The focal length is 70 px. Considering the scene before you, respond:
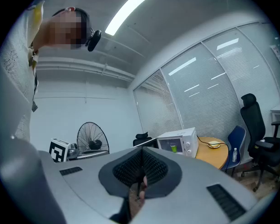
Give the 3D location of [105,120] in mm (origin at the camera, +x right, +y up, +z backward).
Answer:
(-929, -239, -1727)

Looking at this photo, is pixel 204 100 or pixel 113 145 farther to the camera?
pixel 113 145

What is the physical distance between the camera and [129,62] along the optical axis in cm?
244.9

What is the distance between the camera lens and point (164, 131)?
1.564 meters

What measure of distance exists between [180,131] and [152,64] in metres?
1.895

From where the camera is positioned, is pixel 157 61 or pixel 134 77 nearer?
pixel 157 61

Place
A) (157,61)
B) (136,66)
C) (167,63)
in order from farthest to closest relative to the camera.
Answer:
(136,66)
(157,61)
(167,63)

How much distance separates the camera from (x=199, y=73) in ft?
3.104

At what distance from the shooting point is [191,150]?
20.29 inches

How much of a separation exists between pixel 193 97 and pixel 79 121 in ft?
8.264

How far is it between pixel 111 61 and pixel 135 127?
266.0 cm

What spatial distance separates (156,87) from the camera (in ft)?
5.636

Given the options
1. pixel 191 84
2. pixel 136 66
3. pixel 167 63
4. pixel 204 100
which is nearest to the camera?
pixel 204 100

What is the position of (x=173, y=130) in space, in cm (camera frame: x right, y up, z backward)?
(74.2, -40.9, -139.5)

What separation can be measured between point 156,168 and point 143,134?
1798mm

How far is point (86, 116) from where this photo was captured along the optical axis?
4.820ft

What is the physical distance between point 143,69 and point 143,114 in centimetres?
146.1

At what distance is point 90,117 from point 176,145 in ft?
6.203

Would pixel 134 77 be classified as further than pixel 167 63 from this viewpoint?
Yes

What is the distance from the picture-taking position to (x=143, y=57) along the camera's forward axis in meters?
1.969

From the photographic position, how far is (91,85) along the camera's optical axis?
5.872ft

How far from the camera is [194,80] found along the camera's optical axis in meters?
1.044

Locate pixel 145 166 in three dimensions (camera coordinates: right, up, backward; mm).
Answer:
(9, -84, -88)
